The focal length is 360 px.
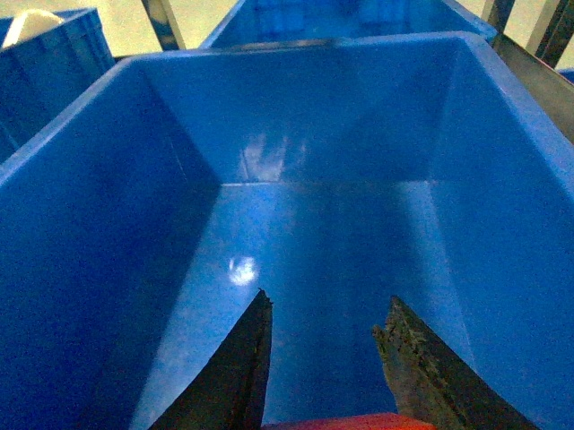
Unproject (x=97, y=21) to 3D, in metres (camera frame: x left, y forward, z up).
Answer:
(0.411, 0.750, 0.427)

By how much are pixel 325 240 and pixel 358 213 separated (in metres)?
0.056

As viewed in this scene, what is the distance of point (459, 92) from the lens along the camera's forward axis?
33.0cm

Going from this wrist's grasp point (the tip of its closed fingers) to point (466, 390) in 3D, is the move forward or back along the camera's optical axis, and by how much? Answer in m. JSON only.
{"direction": "back", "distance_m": 0.034}

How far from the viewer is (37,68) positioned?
0.584m

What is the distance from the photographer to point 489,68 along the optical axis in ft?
0.907

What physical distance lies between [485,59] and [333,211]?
21.0 centimetres

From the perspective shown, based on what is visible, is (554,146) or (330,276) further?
(330,276)

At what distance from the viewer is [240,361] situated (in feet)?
0.239

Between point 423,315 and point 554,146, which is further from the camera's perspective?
point 423,315

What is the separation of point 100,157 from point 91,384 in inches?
7.63

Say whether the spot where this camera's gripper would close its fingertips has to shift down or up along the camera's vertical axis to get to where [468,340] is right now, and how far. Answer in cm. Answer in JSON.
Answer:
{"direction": "down", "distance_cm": 7.2}

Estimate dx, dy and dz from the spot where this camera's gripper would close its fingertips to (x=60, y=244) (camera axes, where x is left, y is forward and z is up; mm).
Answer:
(185, 171, 8)

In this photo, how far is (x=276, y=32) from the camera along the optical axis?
0.734 m

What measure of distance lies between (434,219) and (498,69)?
16.5 cm

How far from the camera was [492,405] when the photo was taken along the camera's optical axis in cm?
6.5

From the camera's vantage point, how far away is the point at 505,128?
23.7 centimetres

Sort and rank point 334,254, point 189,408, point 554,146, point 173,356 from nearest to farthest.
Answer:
point 189,408 → point 554,146 → point 173,356 → point 334,254

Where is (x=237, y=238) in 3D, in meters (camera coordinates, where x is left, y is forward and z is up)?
(0.063, 0.408, -0.016)

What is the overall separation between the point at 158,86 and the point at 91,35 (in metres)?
0.480

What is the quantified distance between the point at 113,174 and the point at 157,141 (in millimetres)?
85

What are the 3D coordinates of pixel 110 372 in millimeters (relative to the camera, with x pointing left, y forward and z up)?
(156, 307, -126)

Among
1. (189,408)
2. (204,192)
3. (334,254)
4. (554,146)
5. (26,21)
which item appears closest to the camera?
(189,408)

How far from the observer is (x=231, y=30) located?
1.751ft

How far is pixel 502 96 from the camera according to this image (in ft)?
0.798

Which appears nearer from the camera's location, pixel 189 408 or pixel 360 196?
pixel 189 408

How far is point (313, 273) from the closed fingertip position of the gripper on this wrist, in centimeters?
26.4
